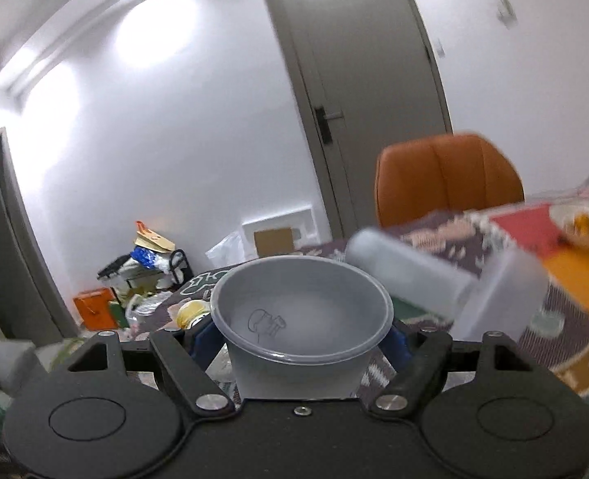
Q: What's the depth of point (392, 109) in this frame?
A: It's roughly 1.59 m from the lens.
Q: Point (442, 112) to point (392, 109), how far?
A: That's roughly 0.32 m.
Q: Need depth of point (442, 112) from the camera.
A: 1.56 m or so.
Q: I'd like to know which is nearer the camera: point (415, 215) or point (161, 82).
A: The closer one is point (415, 215).
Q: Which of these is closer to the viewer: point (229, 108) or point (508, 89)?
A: That would be point (508, 89).
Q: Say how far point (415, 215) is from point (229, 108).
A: The distance is about 1.35 m.
